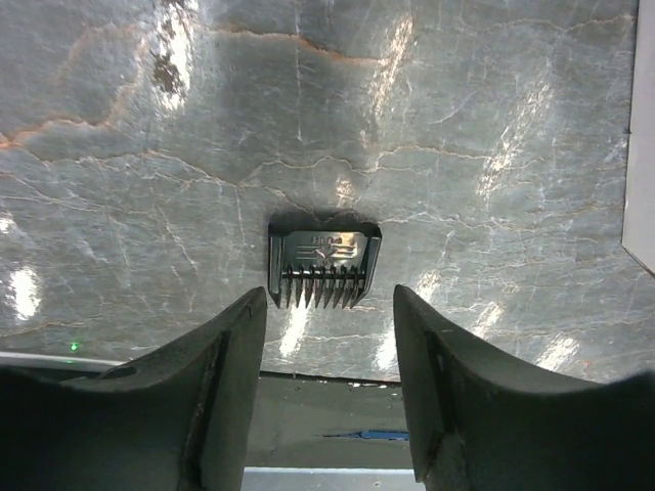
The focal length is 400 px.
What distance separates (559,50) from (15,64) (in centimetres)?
18.3

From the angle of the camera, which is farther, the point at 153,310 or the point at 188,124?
the point at 153,310

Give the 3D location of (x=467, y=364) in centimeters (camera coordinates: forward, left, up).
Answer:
(7.8, -2.6, -2.3)

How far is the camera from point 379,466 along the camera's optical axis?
0.333 m

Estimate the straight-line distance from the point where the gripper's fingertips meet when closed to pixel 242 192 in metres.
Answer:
0.056

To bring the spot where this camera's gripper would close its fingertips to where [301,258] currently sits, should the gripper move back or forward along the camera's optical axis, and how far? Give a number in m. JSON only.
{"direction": "forward", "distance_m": 0.028}

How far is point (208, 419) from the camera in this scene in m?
0.082

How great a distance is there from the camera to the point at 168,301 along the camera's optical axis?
19.7 cm

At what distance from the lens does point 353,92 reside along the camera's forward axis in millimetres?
144

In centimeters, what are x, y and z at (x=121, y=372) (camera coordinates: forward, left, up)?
(7.4, 4.0, -2.4)

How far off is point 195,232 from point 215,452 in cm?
10.6

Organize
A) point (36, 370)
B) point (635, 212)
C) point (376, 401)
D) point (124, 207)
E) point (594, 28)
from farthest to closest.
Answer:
point (376, 401) → point (36, 370) → point (635, 212) → point (124, 207) → point (594, 28)

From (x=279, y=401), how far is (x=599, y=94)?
236 mm

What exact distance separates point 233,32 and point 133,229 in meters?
0.091

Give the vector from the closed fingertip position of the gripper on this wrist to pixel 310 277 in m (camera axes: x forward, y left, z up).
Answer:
(0.035, 0.009, 0.005)

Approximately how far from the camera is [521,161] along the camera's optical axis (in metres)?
0.169

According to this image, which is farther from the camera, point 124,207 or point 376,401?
point 376,401

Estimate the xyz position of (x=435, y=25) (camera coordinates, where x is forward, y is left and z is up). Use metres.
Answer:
(0.132, -0.034, 0.074)

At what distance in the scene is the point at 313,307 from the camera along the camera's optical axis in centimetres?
21.2

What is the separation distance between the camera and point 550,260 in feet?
0.687

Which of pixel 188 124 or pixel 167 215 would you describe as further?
pixel 167 215

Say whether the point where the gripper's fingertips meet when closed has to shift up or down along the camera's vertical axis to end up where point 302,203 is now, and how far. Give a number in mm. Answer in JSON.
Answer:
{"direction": "up", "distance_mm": 37}

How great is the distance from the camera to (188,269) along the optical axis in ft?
0.610

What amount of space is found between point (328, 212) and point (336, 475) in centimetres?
26.1

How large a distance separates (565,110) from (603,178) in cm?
4.4

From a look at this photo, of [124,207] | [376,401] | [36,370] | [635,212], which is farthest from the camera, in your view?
[376,401]

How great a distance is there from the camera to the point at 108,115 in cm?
13.9
